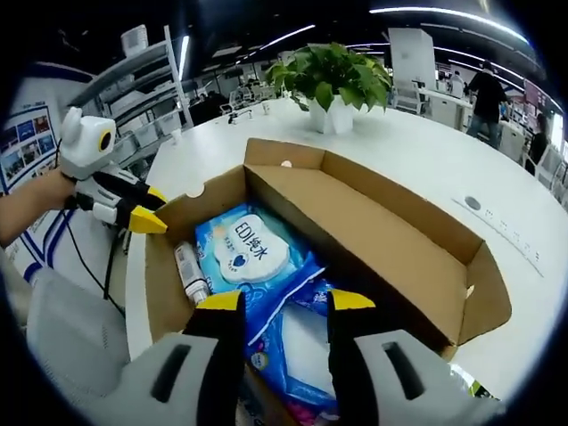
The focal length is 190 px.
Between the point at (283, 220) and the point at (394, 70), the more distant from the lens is the point at (394, 70).
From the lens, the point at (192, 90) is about four hundred ninety centimetres away.
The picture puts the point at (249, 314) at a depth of fourteen centimetres.
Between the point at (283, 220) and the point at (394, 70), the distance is five hundred seventy-eight centimetres.
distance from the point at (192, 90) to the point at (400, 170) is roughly seven hundred five centimetres
